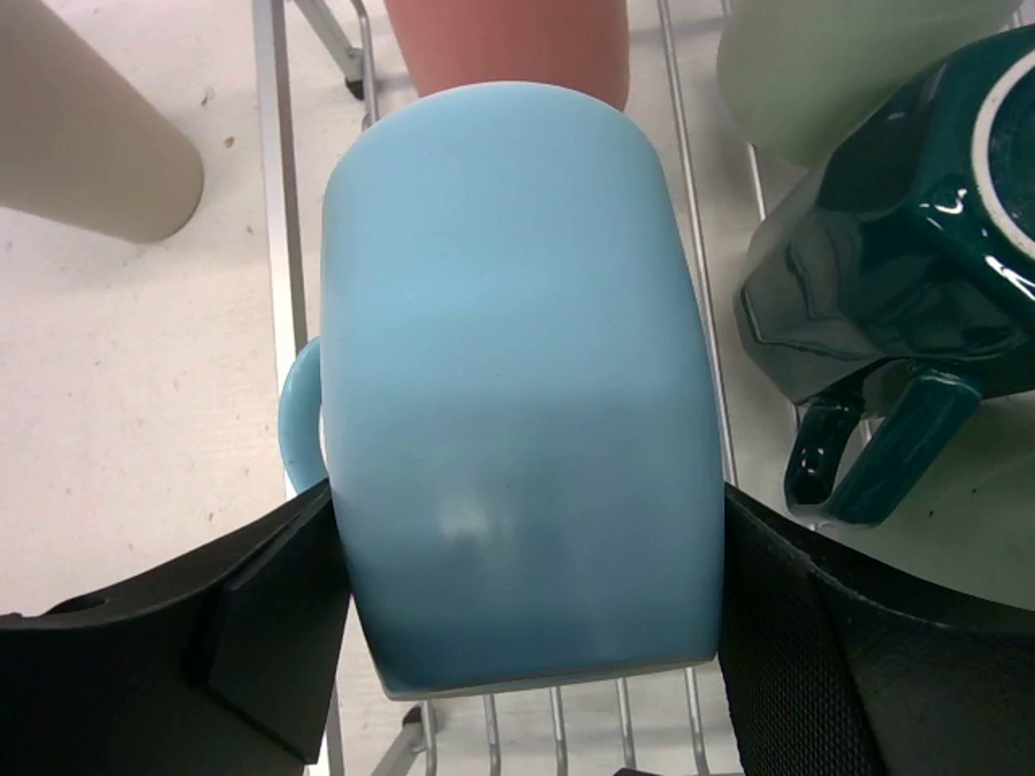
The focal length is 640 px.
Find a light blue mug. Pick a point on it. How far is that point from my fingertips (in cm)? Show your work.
Where the fingertips would meet: pixel (524, 474), depth: about 14.9 cm
Light blue mug: pixel (505, 372), depth: about 9.6 cm
Forward = object depth - fingertip depth = 9.6 - 14.9 = -5.3 cm
Right of the fingertips: about -0.2 cm
Down from the fingertips: about -2.2 cm
Distance = sqrt(forward^2 + right^2 + down^2) = sqrt((-5.3)^2 + (-0.2)^2 + (-2.2)^2) = 5.7 cm
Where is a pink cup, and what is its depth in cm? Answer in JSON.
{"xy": [570, 44], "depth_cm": 17.2}
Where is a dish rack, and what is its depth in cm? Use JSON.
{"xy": [414, 742], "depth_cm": 25.5}
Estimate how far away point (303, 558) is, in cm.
10.5
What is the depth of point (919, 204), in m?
0.118
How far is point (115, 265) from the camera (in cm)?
31.4
